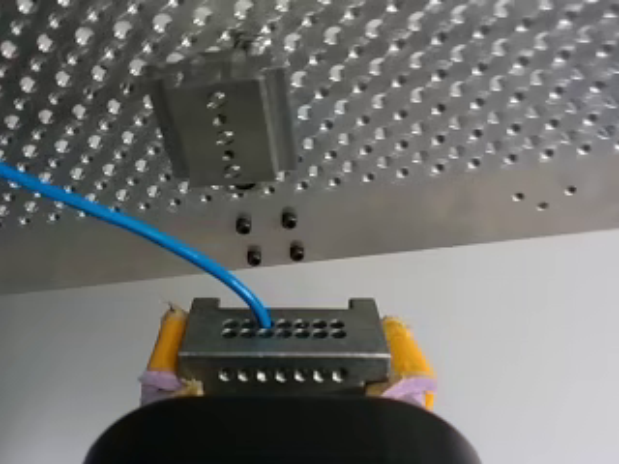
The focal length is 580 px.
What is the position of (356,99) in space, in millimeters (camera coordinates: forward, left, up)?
(312, -25, 70)

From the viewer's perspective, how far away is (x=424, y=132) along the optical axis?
32.8cm

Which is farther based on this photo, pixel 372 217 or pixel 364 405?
pixel 372 217

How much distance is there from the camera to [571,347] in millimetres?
703

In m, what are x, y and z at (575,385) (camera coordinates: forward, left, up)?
(0.693, -0.309, -0.179)

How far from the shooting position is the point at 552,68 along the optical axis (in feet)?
0.995

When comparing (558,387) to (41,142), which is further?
(558,387)

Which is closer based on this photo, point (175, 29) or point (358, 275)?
point (175, 29)

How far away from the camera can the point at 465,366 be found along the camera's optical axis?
0.687 metres

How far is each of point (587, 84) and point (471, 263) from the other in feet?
1.394

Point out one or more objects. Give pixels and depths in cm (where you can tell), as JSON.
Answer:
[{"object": "table", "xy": [465, 107], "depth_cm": 31.8}, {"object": "blue cable", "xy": [58, 194]}, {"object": "holder", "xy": [223, 130], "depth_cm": 19.0}, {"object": "connector", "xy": [283, 362], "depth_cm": 11.0}]

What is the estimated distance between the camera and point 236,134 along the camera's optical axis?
0.191 meters

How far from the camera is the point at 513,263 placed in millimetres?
719

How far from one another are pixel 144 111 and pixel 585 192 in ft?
0.858

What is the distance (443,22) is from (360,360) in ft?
0.726

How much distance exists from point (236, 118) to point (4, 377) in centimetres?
65.1

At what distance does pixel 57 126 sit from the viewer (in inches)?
12.55

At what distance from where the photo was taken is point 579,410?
68.8 centimetres
